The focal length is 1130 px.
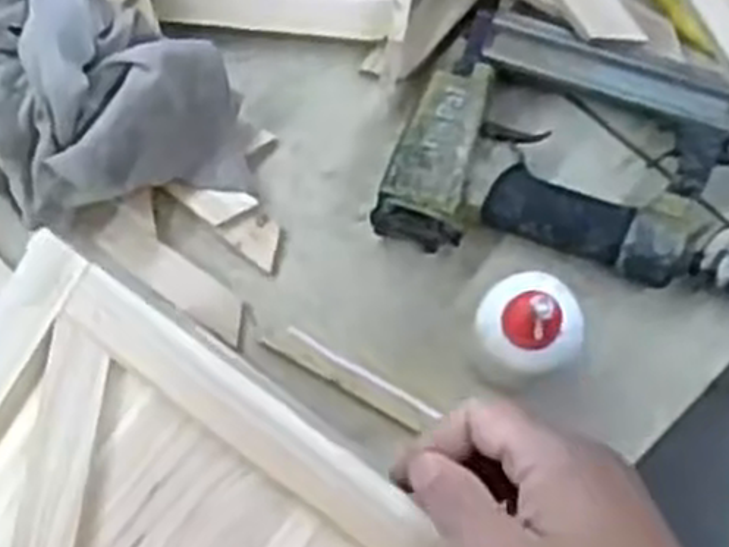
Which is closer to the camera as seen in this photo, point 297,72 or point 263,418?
point 263,418

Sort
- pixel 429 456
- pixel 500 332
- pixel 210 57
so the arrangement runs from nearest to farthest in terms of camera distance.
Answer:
1. pixel 429 456
2. pixel 500 332
3. pixel 210 57

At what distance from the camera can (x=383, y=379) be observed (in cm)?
68.6

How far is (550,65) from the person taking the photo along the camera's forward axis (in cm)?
67.8

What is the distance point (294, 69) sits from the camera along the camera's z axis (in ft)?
2.370

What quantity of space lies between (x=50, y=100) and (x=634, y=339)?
1.169ft

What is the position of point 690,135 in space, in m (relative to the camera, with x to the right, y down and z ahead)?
(0.178, -0.075, 0.664)

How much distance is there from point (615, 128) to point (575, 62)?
0.048 meters

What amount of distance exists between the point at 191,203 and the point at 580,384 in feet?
0.841

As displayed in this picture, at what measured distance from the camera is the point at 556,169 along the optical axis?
0.704 meters

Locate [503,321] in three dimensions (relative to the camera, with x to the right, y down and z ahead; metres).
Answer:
(0.070, 0.025, 0.586)

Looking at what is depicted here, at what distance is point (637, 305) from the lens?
0.672m

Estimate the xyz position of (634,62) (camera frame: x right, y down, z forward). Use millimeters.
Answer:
(150, -118, 678)

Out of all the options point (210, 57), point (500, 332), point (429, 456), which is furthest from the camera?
point (210, 57)

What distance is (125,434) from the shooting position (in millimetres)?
470

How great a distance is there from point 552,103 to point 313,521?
1.146 feet

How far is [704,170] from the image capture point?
0.667m

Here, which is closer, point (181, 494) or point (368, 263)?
point (181, 494)

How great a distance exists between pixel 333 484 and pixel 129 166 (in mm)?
287

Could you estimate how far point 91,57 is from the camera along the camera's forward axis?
624 mm

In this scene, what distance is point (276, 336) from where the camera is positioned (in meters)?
0.697

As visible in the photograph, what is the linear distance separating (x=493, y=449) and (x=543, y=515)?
0.121 feet

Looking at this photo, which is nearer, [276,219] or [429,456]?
[429,456]
